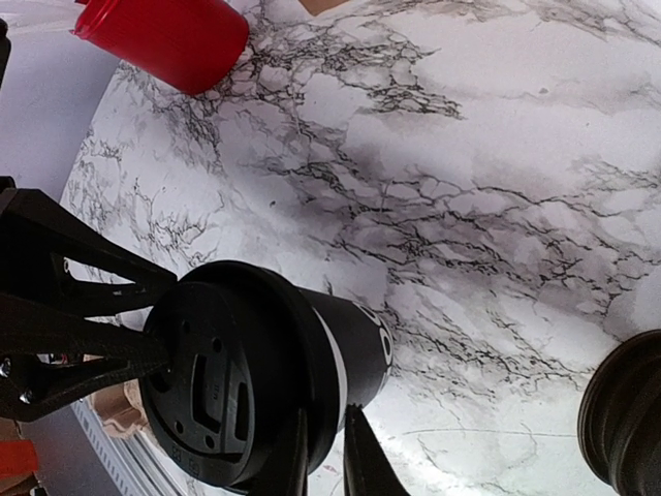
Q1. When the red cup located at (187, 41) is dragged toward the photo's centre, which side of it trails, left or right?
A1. Left

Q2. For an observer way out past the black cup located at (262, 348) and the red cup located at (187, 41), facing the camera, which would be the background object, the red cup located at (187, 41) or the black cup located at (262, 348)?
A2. The black cup

